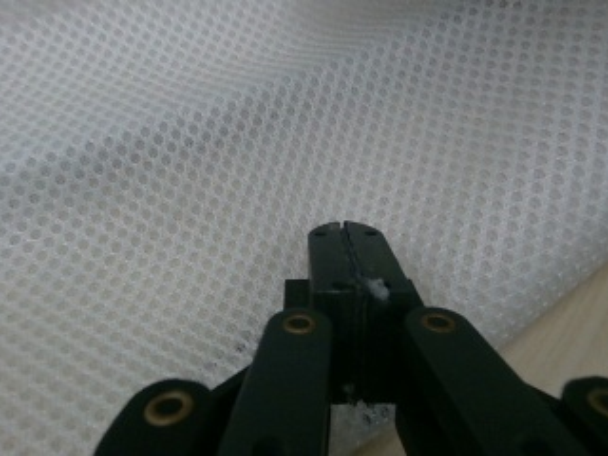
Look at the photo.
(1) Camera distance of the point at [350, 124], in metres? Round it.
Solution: 0.15 metres.
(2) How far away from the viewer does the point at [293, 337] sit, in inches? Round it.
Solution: Depth: 3 inches.
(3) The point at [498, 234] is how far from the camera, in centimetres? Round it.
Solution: The point at [498, 234] sits about 13 centimetres away.
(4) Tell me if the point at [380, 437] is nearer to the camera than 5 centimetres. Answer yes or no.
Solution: no
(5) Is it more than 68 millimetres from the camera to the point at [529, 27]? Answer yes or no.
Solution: yes
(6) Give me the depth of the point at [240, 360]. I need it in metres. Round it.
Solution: I'd estimate 0.12 metres.
